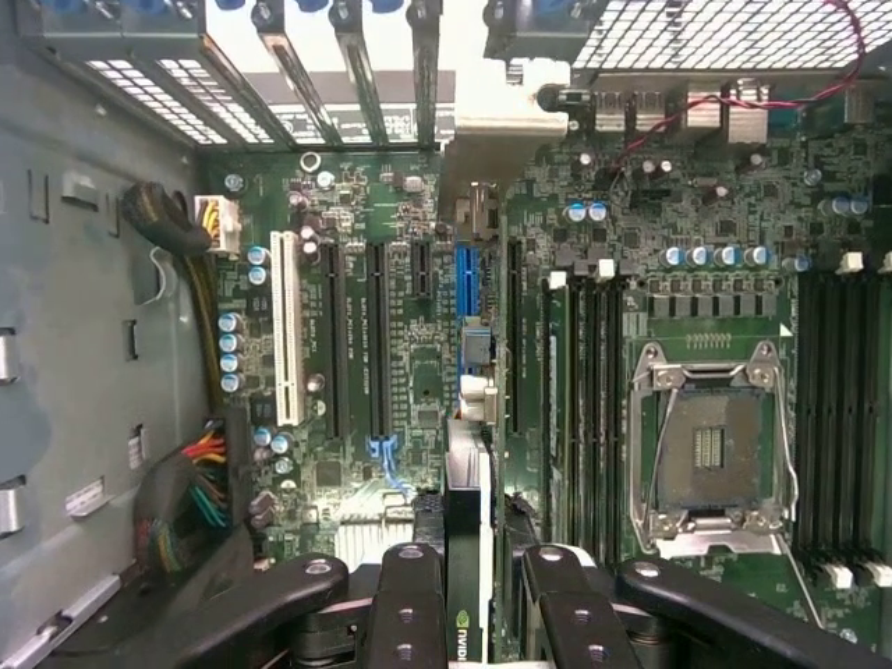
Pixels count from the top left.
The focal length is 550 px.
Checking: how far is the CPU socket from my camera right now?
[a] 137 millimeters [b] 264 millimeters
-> b
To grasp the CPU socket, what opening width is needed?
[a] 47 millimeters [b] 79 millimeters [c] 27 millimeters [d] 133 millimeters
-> b
